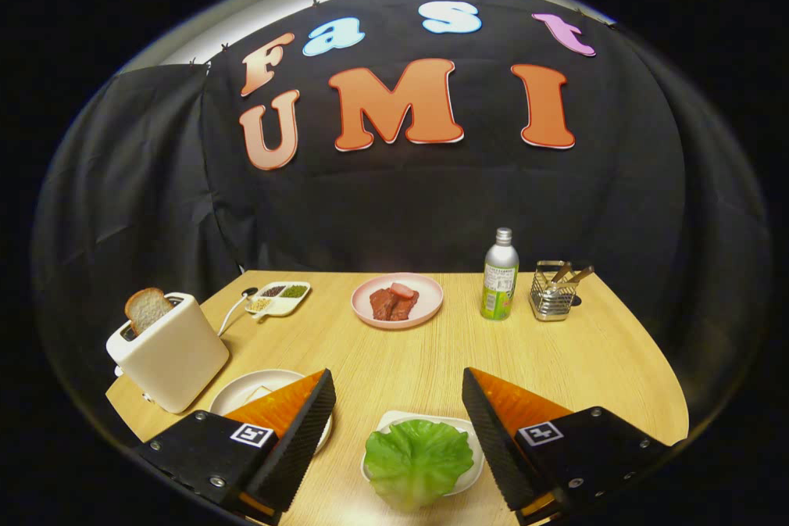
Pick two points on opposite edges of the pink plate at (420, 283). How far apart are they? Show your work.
Physical size ≈ 20.5 cm
Edges: (351, 300), (441, 300)
Size in the image = 441 − 351 = 90 px
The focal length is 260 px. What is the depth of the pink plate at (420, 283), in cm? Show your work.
Depth = focal length × physical size / size in the image = 260 × 20.5 / 90 = 59.2 cm
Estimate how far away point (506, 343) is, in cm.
40.3
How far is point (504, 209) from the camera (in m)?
0.650
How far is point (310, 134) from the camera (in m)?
0.684
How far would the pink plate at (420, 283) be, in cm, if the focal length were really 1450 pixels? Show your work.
Depth = focal length × physical size / size in the image = 1450 × 20.5 / 90 = 330.3 cm
